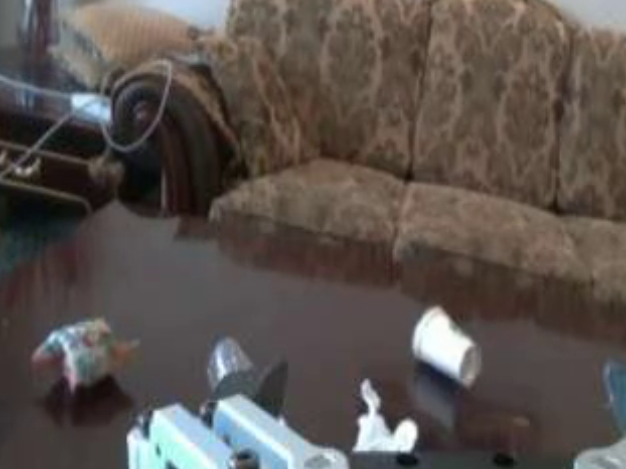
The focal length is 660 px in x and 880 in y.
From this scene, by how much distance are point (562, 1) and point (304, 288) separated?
179.3cm

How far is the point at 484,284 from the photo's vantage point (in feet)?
4.715

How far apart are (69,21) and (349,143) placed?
1061 millimetres

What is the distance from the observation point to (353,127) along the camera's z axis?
2.424 metres

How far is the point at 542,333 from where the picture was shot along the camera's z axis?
1.273 metres

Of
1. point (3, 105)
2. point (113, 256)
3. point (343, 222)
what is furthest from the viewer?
point (3, 105)

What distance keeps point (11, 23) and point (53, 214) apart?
43.00 inches

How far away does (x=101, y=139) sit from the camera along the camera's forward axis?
6.907 feet

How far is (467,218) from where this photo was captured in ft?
6.592

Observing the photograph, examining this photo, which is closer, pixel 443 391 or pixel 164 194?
pixel 443 391

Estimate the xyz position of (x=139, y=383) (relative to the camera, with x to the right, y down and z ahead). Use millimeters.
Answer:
(-235, 152, 965)

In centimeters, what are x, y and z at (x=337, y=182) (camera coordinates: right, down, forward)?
(8.3, -13.0, 211.5)

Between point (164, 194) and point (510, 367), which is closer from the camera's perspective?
point (510, 367)

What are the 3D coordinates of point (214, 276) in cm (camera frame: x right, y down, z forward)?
(-18.3, 5.7, 130.5)

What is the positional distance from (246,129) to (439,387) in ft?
3.868

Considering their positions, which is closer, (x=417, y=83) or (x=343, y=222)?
(x=343, y=222)

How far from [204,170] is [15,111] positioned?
0.629 meters

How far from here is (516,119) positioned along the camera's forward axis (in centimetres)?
234.4

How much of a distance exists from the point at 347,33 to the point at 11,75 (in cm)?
118.7

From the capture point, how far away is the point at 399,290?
135.3cm

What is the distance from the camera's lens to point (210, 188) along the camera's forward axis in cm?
200.8

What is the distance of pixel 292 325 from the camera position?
116.8 cm

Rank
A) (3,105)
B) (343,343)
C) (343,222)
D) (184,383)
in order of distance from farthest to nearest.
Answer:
(3,105)
(343,222)
(343,343)
(184,383)
